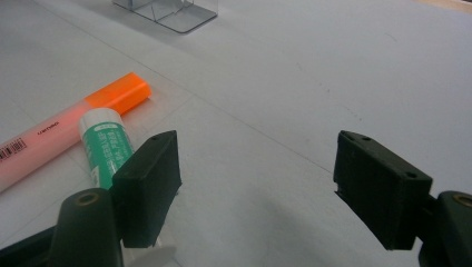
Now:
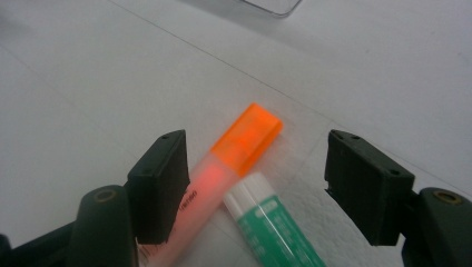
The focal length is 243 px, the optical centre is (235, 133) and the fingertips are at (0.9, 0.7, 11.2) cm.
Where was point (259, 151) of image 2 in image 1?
[126, 105]
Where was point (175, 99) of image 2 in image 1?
[75, 72]
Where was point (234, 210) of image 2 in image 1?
[81, 130]
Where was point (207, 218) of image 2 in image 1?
[64, 149]
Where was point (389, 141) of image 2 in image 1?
[234, 109]
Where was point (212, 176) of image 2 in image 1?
[76, 113]
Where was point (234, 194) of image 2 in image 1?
[84, 117]
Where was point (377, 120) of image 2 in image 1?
[229, 96]
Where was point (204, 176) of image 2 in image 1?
[70, 113]
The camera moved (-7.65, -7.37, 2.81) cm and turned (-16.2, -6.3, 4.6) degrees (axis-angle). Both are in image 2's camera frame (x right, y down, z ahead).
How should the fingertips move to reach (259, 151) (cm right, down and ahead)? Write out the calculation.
Same point in image 1: (126, 105)
Lens distortion: small
Corrected for the turn = (126, 105) rotated by (16.2, 6.3, -4.6) degrees = (146, 42)
Parallax in x = 146 - 259 = -113 px
Pixels from centre = 146 - 235 = -89 px
Depth = (focal length × move right - pixels from centre × move ahead) / parallax = (243 × (-7.65) - (-89) × 2.81) / (-113) = (-1858.95 - (-250.09)) / (-113) = -1608.86 / (-113) = 14.2 cm
Right of the camera = (x - centre x) × depth / focal length = (259 - 235) × 14.2 / 243 = 1.4 cm
Down from the camera = (y - centre y) × depth / focal length = (151 - 133) × 14.2 / 243 = 1.1 cm
Offset = (right, down, depth) - fingertips = (1.4, 1.1, 14.2) - (0.9, 0.7, 11.2) = (0.5, 0.4, 3.0) cm
Between the fingers? no
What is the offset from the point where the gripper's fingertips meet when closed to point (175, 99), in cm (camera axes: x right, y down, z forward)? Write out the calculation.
Same point in image 1: (75, 72)
Lens distortion: small
Corrected for the turn = (75, 72) rotated by (16.2, 6.3, -4.6) degrees = (89, 12)
Parallax in y = 12 - 99 = -87 px
Pixels from centre = 12 - 133 = -121 px
Depth = (focal length × move down - pixels from centre × move ahead) / parallax = (243 × (-7.37) - (-121) × 2.81) / (-87) = (-1790.91 - (-340.01)) / (-87) = -1450.9 / (-87) = 16.7 cm
Right of the camera = (x - centre x) × depth / focal length = (175 - 235) × 16.7 / 243 = -4.1 cm
Down from the camera = (y - centre y) × depth / focal length = (99 - 133) × 16.7 / 243 = -2.3 cm
Offset = (right, down, depth) - fingertips = (-4.1, -2.3, 16.7) - (0.9, 0.7, 11.2) = (-5.0, -3.0, 5.5) cm
Between the fingers? no
